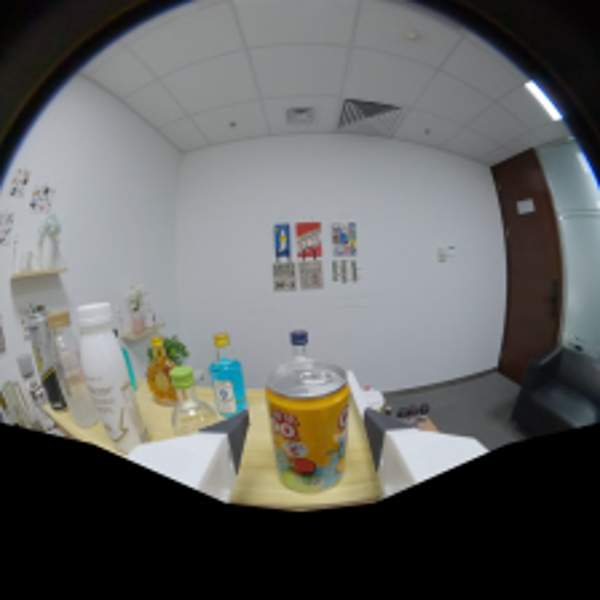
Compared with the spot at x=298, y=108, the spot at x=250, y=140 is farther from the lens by 1.3 feet.
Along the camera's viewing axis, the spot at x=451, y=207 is 6.0 feet out.
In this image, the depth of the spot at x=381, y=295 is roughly 6.4 feet.
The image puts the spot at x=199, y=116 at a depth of 4.3 feet.
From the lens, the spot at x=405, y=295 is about 6.4 feet away.
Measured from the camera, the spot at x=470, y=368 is 6.7 feet away.
